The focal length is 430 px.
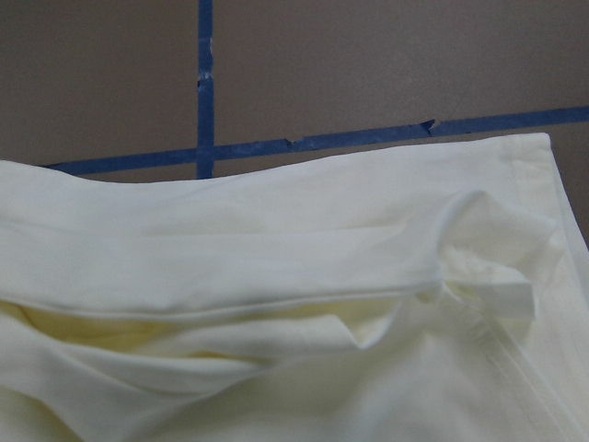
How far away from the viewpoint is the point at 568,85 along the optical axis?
250 millimetres

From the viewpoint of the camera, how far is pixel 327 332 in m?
0.14

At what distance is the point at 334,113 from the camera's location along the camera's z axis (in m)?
0.25

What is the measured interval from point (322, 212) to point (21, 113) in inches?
8.10

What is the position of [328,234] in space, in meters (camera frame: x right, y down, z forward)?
(0.016, 0.007, 0.211)

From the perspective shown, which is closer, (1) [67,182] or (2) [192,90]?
(1) [67,182]

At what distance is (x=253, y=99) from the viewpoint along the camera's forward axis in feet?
0.86

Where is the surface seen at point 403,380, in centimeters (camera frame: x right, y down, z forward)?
(4.5, 6.8, 17.9)

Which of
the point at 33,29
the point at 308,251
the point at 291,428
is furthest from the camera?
the point at 33,29

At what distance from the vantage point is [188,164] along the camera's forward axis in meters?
0.24

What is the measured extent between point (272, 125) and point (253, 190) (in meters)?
0.05

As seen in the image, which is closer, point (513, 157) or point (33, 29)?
point (513, 157)

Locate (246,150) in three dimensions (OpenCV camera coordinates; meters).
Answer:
(-0.029, -0.040, 0.246)

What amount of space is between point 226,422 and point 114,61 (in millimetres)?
238

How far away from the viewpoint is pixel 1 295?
0.515 ft

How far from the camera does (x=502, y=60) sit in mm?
262

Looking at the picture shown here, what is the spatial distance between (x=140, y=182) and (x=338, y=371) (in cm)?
14.8

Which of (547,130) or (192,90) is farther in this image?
(192,90)

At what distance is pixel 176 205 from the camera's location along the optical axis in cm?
22.4

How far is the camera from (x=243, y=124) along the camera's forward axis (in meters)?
0.25

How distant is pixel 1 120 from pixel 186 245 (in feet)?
0.55

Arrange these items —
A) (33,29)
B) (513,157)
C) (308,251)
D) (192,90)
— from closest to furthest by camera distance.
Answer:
1. (308,251)
2. (513,157)
3. (192,90)
4. (33,29)

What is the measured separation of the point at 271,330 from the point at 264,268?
0.080 feet
